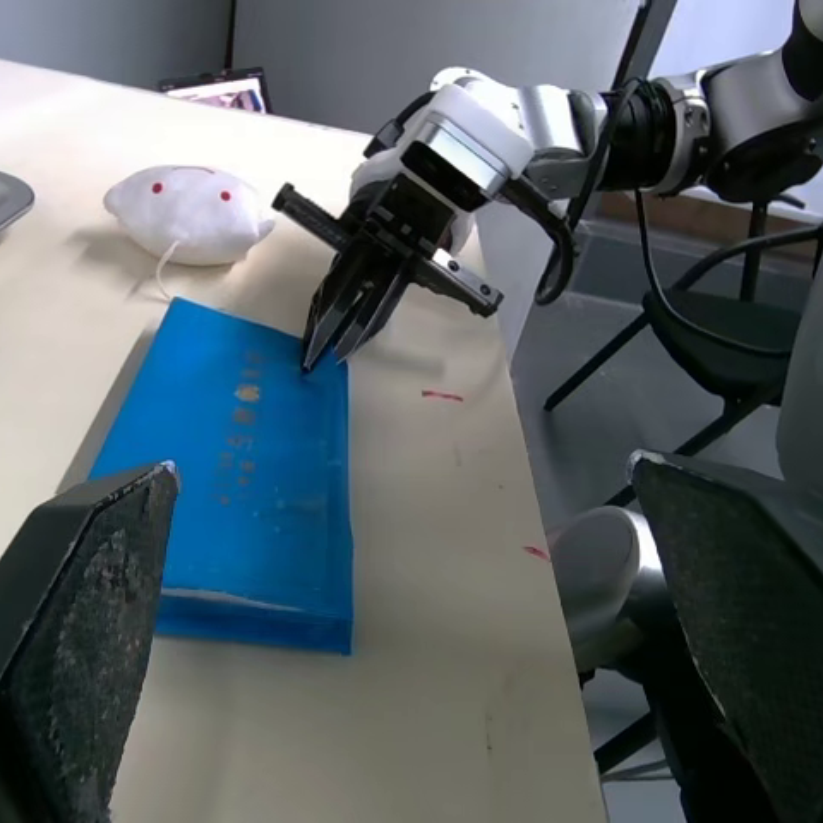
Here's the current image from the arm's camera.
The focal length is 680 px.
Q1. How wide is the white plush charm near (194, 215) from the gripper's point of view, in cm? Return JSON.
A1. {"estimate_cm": 5.2}

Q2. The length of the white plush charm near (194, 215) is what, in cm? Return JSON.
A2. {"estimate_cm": 8.2}

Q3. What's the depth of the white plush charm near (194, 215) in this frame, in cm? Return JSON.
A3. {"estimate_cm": 35.7}

